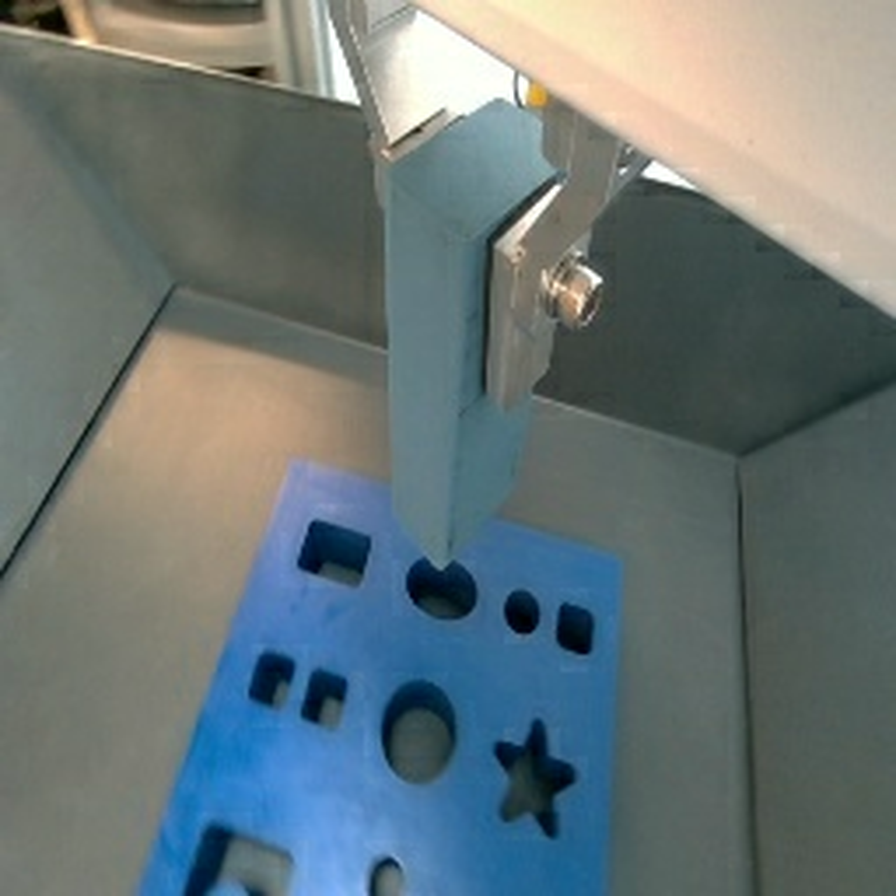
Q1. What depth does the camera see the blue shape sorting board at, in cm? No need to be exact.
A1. 31

